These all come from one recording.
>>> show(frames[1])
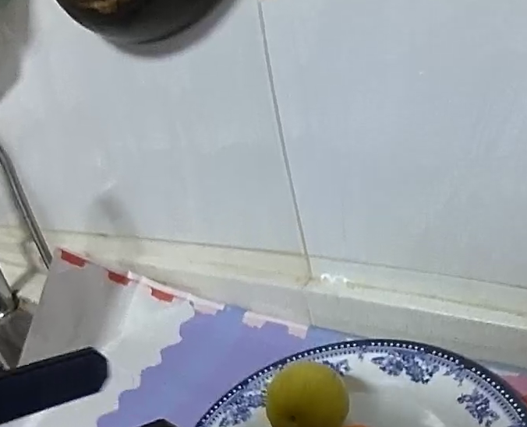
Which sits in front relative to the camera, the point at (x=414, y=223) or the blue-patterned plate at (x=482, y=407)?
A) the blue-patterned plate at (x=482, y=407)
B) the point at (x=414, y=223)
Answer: A
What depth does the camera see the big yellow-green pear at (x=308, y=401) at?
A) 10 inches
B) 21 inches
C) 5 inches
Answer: A
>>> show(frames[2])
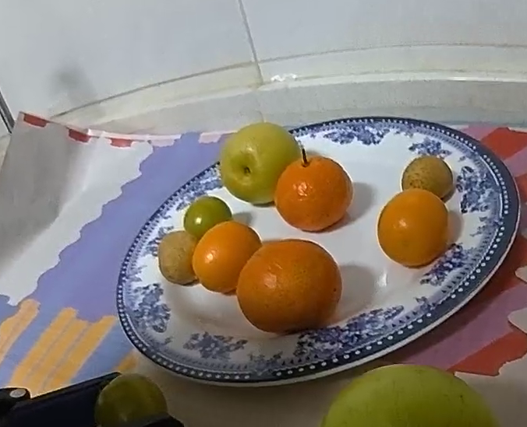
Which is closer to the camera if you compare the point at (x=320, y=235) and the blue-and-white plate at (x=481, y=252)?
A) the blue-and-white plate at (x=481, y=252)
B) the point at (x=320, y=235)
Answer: A
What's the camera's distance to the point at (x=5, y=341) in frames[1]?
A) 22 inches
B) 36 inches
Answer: A
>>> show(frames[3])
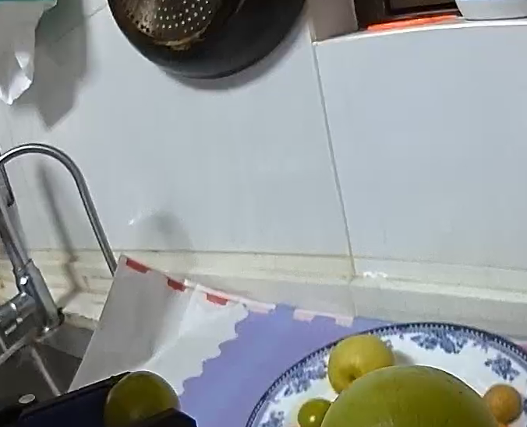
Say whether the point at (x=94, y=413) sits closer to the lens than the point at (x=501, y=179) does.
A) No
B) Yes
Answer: B
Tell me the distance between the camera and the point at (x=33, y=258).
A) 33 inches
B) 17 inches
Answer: A
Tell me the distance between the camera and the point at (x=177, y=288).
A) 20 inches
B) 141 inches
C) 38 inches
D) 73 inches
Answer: A
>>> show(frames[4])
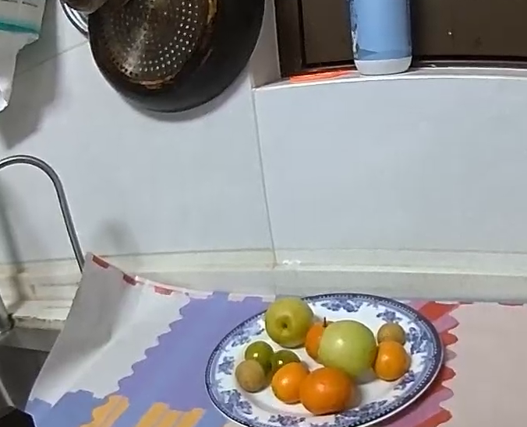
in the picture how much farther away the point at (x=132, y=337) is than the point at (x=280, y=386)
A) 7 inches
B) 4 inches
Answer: A
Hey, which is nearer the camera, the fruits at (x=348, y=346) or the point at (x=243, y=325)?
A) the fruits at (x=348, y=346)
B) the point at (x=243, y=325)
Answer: A
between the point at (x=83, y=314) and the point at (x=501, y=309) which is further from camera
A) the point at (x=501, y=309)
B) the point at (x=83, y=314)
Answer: B
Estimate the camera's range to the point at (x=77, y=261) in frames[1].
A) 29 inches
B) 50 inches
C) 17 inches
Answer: C
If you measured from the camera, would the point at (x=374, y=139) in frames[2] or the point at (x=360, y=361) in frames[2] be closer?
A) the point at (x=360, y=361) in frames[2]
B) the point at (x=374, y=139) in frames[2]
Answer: A
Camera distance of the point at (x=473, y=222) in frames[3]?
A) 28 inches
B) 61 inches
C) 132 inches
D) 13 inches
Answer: D
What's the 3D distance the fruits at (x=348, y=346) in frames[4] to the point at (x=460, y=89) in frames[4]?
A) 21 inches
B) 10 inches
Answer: B
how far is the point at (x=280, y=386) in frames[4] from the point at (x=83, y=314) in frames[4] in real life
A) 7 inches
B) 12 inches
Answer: B
